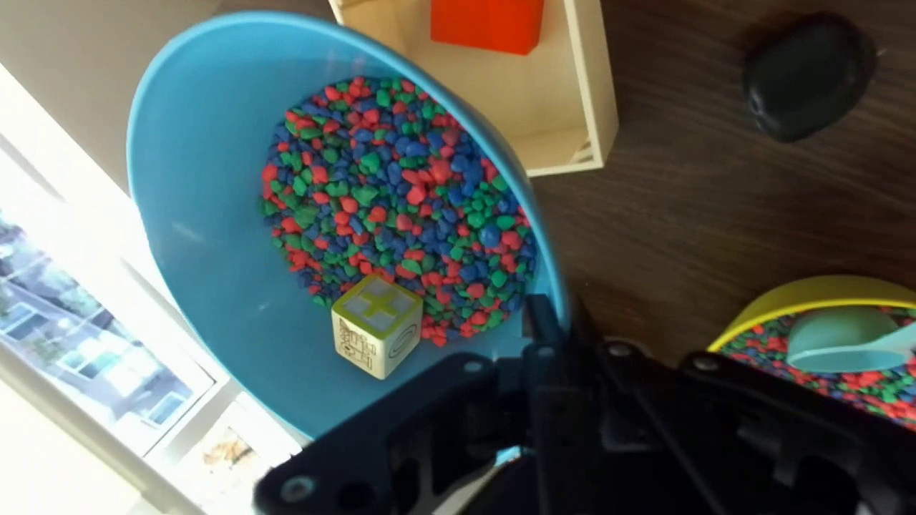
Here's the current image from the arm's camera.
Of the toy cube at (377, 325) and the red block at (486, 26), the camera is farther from the red block.
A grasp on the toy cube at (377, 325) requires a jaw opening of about 41 millimeters.
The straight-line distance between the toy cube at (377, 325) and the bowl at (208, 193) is 88 millimeters.
